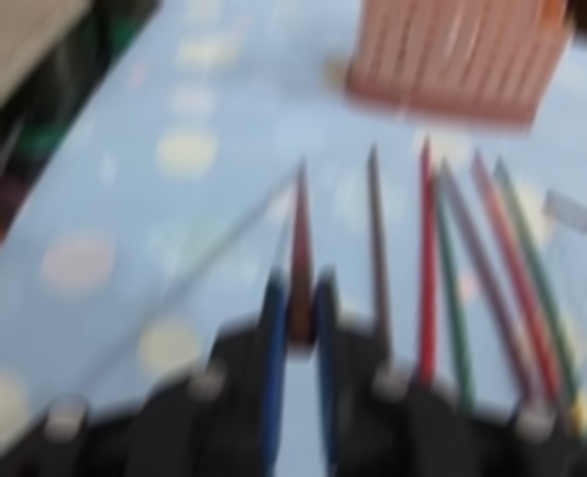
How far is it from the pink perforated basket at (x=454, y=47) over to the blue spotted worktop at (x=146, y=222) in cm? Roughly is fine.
27 cm
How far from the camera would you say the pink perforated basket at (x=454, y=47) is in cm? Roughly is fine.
The camera is 33 cm from the pink perforated basket at (x=454, y=47).
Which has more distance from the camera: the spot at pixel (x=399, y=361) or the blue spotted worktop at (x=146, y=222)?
It's the blue spotted worktop at (x=146, y=222).
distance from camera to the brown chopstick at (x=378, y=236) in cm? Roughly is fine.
Maybe 30 cm.
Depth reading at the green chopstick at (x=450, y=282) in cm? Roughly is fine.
Roughly 28 cm.
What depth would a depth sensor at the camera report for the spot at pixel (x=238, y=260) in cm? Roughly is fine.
Roughly 28 cm from the viewpoint.
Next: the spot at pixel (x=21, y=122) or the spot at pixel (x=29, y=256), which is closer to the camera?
The spot at pixel (x=29, y=256) is nearer.
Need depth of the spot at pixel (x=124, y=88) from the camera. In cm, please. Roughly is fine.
I'd say 37 cm.
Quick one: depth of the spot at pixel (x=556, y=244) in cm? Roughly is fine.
Roughly 31 cm from the viewpoint.
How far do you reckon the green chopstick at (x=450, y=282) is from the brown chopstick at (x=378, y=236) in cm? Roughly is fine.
Around 6 cm, point to point.
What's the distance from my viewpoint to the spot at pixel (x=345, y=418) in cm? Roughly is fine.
Depth: 7 cm.
